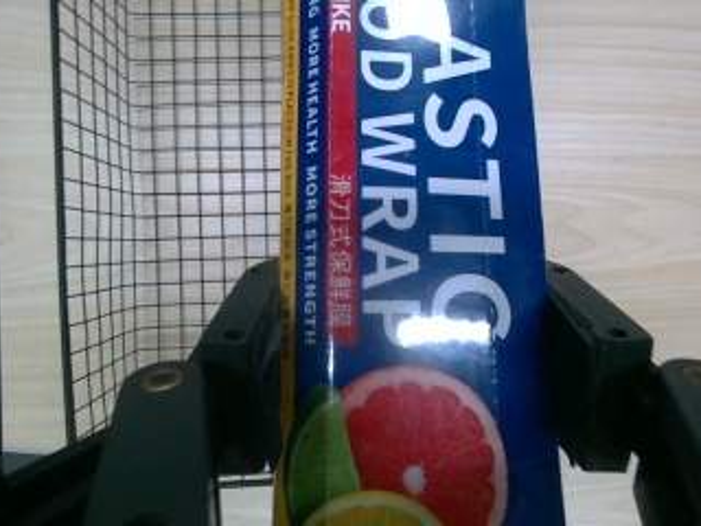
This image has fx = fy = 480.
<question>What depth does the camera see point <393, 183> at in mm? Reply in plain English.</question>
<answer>Point <393, 183> appears at a camera distance of 84 millimeters.</answer>
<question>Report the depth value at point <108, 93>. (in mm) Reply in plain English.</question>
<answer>The z-distance from the camera to point <108, 93> is 276 millimeters.</answer>
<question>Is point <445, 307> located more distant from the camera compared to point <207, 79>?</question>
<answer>No</answer>
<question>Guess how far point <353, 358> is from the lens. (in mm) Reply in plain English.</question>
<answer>The estimated depth of point <353, 358> from the camera is 77 millimeters.</answer>
